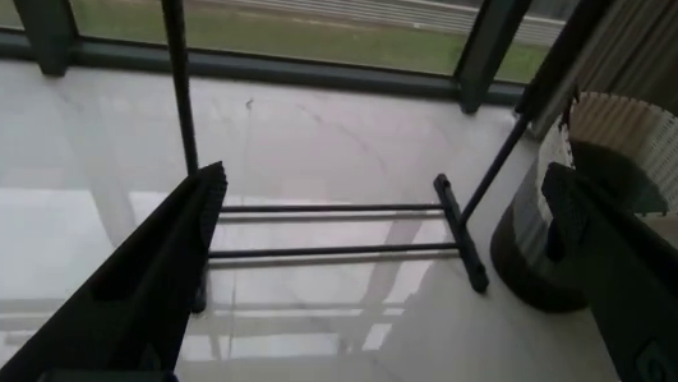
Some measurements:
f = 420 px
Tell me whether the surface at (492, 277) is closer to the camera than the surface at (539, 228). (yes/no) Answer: No.
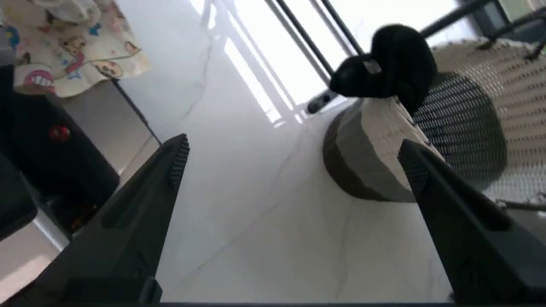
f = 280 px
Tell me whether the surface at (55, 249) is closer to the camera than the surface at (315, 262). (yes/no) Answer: Yes.
